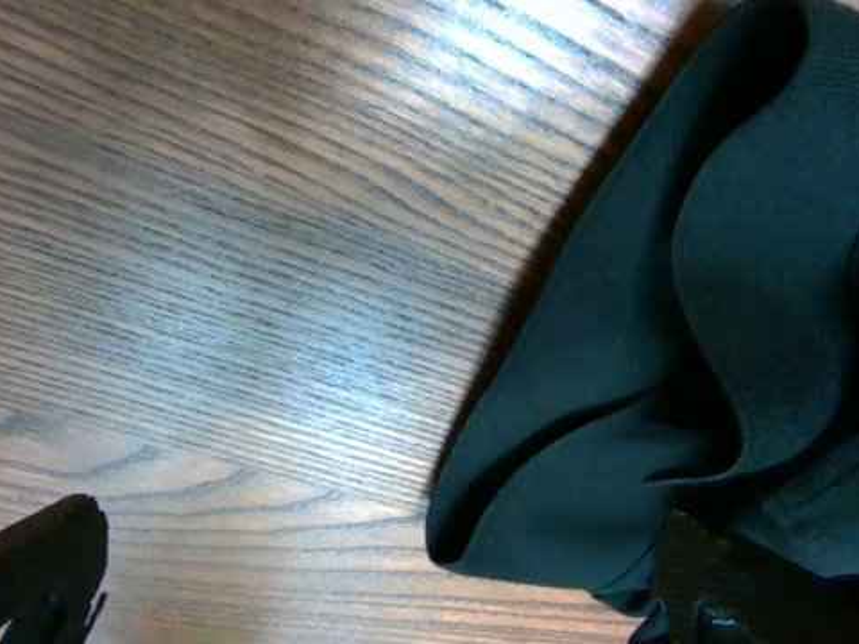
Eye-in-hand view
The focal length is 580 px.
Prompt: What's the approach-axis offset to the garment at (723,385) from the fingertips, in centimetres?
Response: Approximately 7.0 cm.

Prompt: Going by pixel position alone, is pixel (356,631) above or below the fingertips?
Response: Below.

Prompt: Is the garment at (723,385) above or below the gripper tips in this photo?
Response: Above.

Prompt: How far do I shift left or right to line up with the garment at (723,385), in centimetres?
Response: 9.7 cm right.

